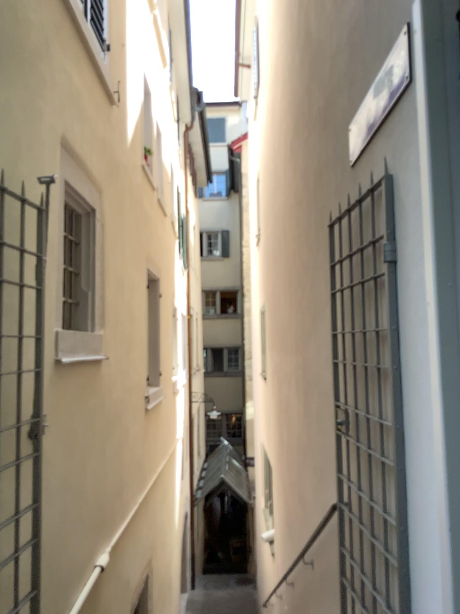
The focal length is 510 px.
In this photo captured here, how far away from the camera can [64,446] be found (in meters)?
3.06

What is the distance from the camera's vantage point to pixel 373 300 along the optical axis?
2172 mm

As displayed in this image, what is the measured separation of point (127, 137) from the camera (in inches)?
192

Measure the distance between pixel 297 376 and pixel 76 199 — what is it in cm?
236

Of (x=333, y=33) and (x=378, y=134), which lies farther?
(x=333, y=33)

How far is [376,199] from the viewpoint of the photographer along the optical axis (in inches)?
83.7

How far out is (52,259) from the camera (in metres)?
2.69

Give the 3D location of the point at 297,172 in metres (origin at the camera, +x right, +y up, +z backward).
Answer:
(0.56, 1.12, -4.29)

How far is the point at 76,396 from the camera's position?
10.9 ft

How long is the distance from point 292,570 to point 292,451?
100cm

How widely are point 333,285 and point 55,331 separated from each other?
5.25 feet

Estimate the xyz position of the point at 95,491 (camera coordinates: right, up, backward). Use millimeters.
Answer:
(-980, -1351, -3670)

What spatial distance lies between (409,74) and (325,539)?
10.5 feet

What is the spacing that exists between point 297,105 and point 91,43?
1712 millimetres

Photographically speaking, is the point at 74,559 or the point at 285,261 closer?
the point at 74,559

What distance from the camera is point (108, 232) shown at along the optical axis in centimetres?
432

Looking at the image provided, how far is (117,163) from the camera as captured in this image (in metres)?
4.53

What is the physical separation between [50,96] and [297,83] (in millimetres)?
2284

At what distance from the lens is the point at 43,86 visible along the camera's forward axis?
2.66 m

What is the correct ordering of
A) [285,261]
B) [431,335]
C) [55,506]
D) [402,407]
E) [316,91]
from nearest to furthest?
[431,335]
[402,407]
[55,506]
[316,91]
[285,261]

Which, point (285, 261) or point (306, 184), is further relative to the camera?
point (285, 261)

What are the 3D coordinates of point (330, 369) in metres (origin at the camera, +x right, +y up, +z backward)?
(0.67, -0.43, -3.38)

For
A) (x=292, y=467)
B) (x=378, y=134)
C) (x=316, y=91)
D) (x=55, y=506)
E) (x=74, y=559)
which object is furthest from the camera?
(x=292, y=467)
